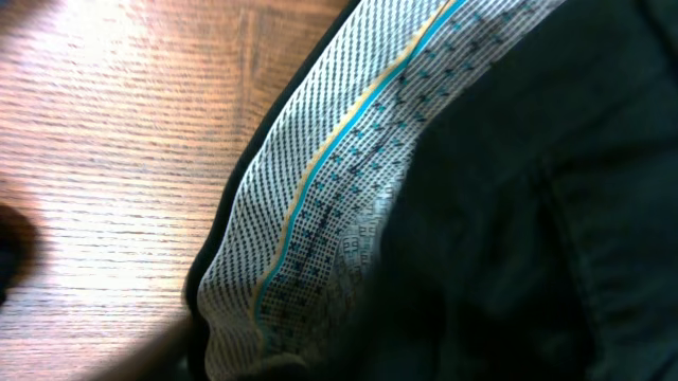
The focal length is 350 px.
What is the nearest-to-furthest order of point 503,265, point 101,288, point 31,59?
point 31,59
point 101,288
point 503,265

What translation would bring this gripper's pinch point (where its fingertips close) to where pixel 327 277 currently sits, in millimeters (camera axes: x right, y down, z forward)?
(-3, -4, 22)

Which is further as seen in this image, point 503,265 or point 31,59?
point 503,265

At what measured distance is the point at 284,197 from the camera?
0.104m

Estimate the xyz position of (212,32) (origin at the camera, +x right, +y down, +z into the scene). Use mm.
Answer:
(-34, -43, 91)

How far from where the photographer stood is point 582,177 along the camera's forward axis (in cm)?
13.2

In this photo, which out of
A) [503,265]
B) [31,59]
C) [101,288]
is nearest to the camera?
[31,59]

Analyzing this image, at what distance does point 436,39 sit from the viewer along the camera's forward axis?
0.312 ft

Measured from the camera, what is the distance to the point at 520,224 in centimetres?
13.3

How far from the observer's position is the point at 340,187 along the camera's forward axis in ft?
0.353

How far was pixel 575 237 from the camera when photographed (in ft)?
0.468

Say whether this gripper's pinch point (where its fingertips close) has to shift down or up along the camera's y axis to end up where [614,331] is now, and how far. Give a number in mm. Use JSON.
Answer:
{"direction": "down", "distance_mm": 37}

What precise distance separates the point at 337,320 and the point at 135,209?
75 millimetres

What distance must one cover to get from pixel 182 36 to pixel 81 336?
113mm

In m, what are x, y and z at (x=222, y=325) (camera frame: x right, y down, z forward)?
(-0.039, 0.044, 0.113)

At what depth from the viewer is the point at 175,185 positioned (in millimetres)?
107

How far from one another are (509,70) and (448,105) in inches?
0.84

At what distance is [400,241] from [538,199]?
5.7 cm

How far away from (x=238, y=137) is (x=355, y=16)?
48 mm

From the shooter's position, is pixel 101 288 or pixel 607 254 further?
pixel 607 254

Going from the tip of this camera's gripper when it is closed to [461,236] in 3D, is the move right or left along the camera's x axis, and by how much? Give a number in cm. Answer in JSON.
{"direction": "right", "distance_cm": 4.6}

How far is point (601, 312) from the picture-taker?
16.5 cm

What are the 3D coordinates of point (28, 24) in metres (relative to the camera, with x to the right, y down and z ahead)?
(-0.077, -0.041, 0.084)

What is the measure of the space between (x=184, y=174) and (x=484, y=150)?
0.321 feet

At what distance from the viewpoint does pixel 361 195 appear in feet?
0.364

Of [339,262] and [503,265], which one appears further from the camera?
[503,265]

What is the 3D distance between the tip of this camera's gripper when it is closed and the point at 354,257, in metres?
0.027
